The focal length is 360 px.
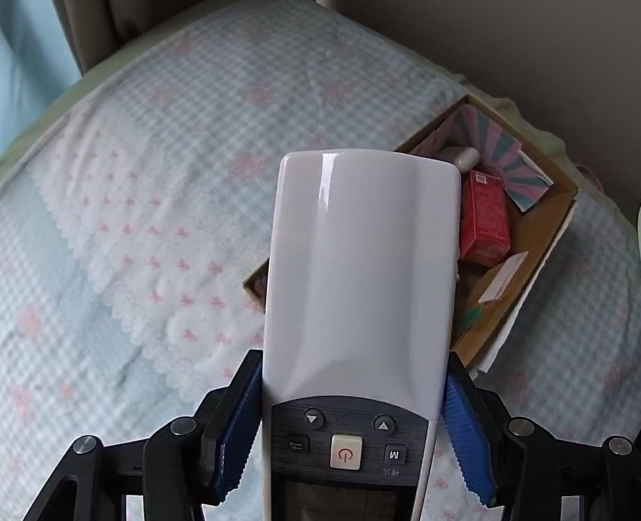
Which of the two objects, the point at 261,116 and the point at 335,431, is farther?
the point at 261,116

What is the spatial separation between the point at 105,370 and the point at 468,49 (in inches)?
32.30

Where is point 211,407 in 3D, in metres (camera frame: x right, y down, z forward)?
(-0.030, 0.039, 0.087)

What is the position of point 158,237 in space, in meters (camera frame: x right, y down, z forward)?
(-0.192, -0.028, 0.390)

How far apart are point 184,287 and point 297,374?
30.6 centimetres

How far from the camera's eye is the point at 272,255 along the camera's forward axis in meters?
0.107

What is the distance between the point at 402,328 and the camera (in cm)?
9.9

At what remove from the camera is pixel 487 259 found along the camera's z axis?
347mm

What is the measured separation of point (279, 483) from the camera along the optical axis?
0.337 ft

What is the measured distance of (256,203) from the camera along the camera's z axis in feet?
1.327

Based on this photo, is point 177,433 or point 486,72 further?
point 486,72

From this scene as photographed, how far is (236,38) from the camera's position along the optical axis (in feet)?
1.667

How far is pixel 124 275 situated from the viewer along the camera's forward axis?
0.376m

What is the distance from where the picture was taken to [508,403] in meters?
0.326

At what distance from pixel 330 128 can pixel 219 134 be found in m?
0.147

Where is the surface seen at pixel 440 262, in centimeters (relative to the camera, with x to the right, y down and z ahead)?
(3.5, 0.1, 9.9)

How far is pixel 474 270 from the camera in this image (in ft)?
1.226

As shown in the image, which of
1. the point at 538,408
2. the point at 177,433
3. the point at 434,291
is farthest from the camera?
the point at 538,408

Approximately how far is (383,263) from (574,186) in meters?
0.345

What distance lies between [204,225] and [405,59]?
0.394m

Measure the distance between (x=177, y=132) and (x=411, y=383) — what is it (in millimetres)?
461

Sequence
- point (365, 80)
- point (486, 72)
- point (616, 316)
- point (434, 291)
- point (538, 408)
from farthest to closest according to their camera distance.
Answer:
point (486, 72)
point (365, 80)
point (616, 316)
point (538, 408)
point (434, 291)

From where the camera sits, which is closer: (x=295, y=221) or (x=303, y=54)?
(x=295, y=221)
